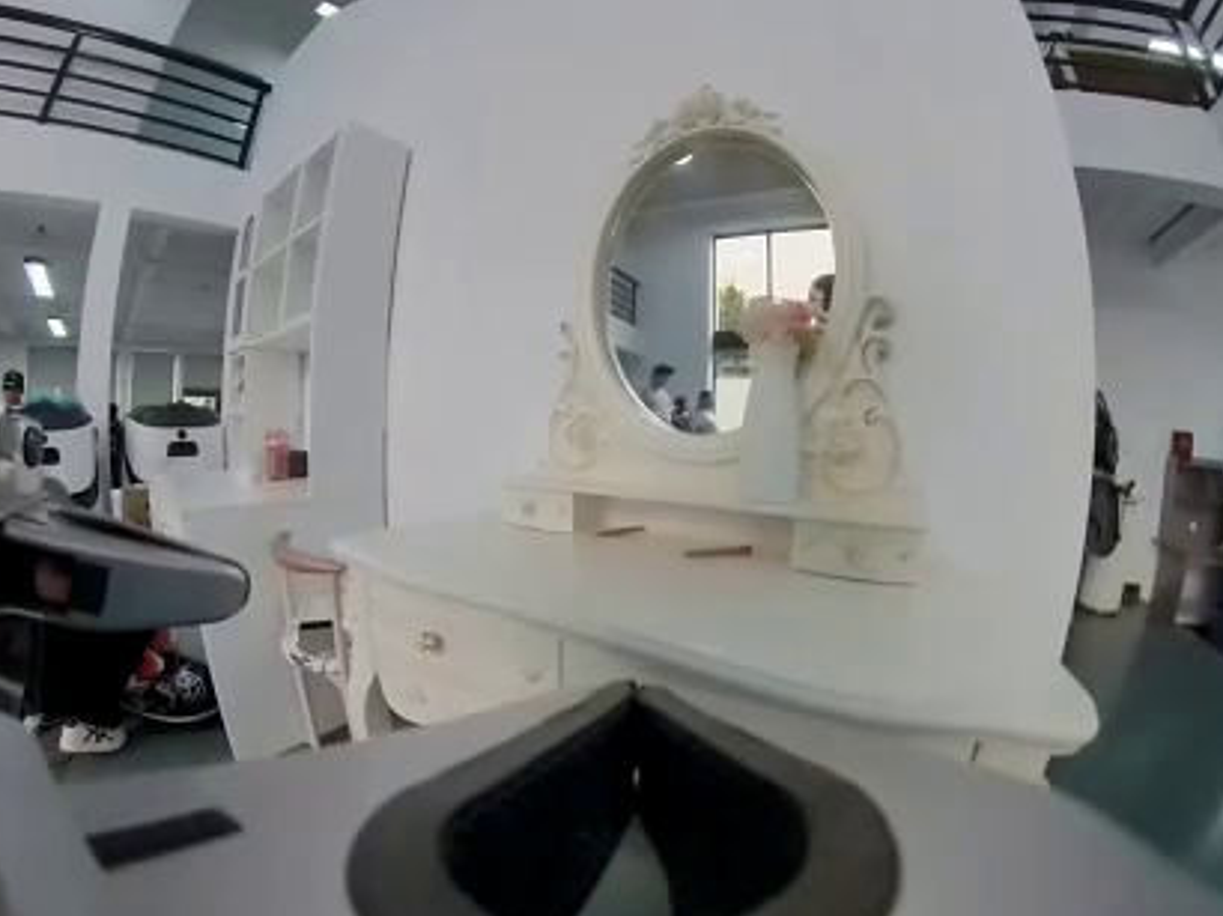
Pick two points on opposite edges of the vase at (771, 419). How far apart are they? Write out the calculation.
Real size ~ 22.9 cm
Endpoints: (771, 344), (771, 502)
Apparent size = 502 - 344 = 158 px
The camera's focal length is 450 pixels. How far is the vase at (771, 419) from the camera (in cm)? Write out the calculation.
Depth = focal length * real size / apparent size = 450 * 22.9 / 158 = 65.2 cm
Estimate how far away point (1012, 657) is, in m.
0.338
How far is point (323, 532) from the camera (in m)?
1.126
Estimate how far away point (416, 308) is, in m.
1.183
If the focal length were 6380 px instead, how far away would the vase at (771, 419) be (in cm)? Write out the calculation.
Depth = focal length * real size / apparent size = 6380 * 22.9 / 158 = 924.7 cm
